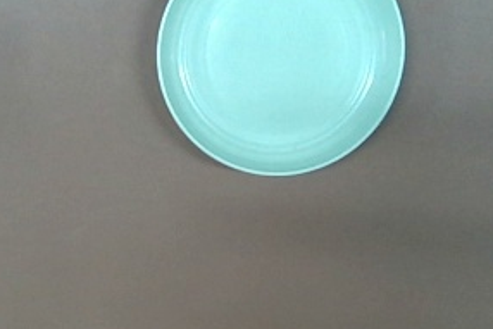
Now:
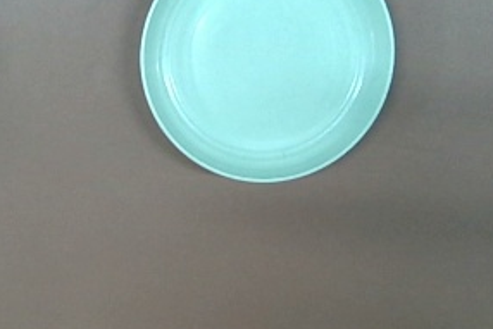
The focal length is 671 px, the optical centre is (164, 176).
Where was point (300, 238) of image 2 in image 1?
[310, 232]
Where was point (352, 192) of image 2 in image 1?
[361, 187]
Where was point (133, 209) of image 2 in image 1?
[147, 201]
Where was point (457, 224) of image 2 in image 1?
[464, 220]
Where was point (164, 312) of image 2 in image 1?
[175, 303]
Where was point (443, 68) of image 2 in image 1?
[452, 66]
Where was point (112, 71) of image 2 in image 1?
[129, 65]
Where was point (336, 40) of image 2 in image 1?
[348, 38]
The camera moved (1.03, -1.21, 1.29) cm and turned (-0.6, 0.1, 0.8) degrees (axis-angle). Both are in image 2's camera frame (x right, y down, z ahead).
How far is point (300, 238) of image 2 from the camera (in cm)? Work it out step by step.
Match in image 1: (310, 232)
Lens distortion: small
Without the rotation = (310, 232) rotated by (0.6, -0.1, -0.8) degrees = (309, 223)
Parallax in y = 223 − 238 = -15 px
Pixels from centre = 223 − 176 = 47 px
Depth = (focal length × move down − pixels from centre × move ahead) ÷ parallax = (671 × (-1.21) − 47 × 1.29) ÷ (-15) = (-811.91 − 60.63) ÷ (-15) = -872.54 ÷ (-15) = 58.2 cm
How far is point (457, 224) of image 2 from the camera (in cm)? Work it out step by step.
Match in image 1: (464, 220)
Lens distortion: small
Without the rotation = (464, 220) rotated by (0.6, -0.1, -0.8) degrees = (463, 209)
Parallax in y = 209 − 224 = -15 px
Pixels from centre = 209 − 176 = 33 px
Depth = (focal length × move down − pixels from centre × move ahead) ÷ parallax = (671 × (-1.21) − 33 × 1.29) ÷ (-15) = (-811.91 − 42.57) ÷ (-15) = -854.48 ÷ (-15) = 57.0 cm
